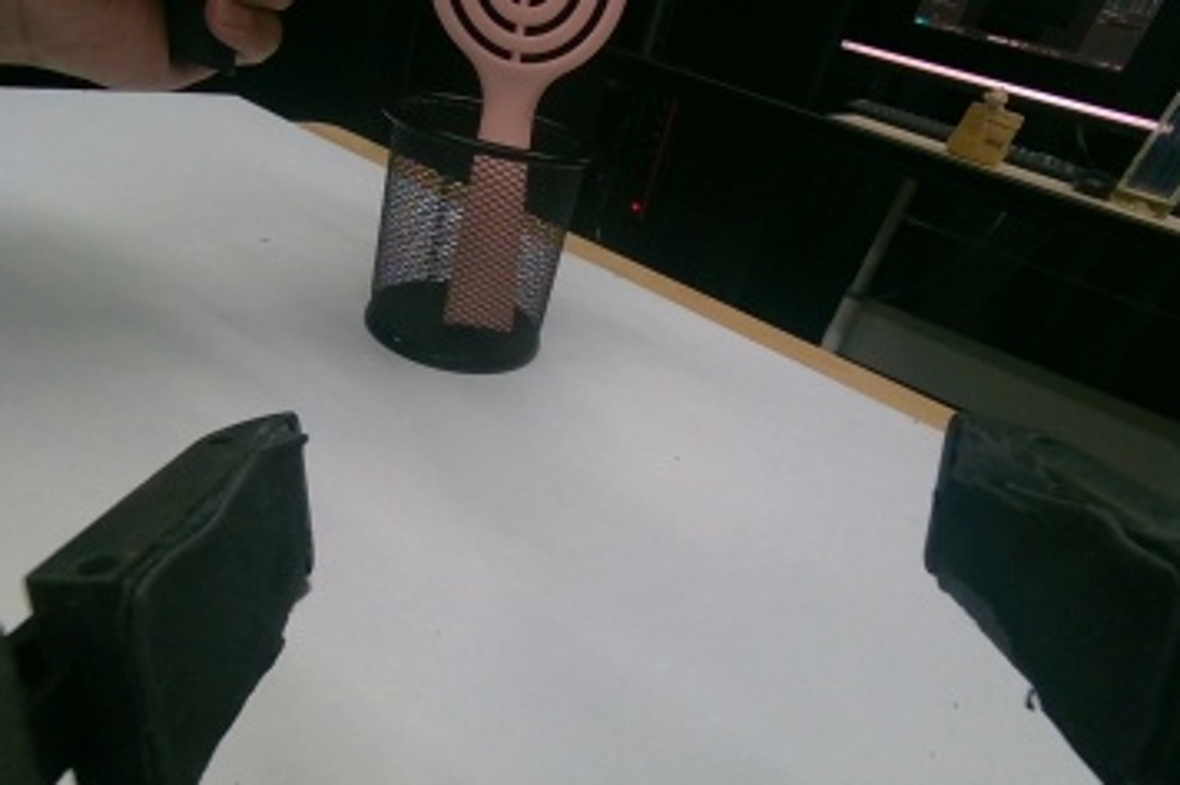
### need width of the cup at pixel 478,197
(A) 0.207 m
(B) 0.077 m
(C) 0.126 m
(B) 0.077 m

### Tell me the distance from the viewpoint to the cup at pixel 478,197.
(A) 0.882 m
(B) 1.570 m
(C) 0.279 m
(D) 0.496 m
(C) 0.279 m

